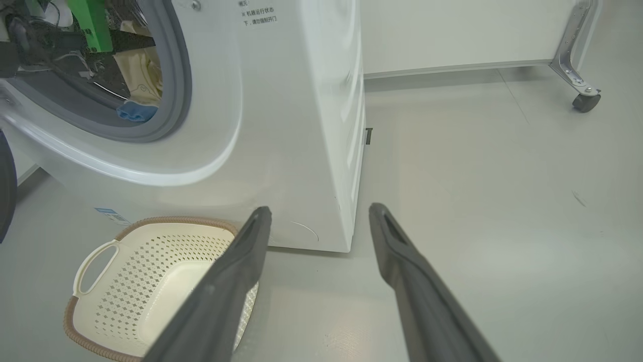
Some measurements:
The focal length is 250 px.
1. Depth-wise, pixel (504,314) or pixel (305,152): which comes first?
Pixel (305,152).
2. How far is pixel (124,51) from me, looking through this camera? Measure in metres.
0.408 metres.
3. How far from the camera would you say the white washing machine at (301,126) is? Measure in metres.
0.268 metres.
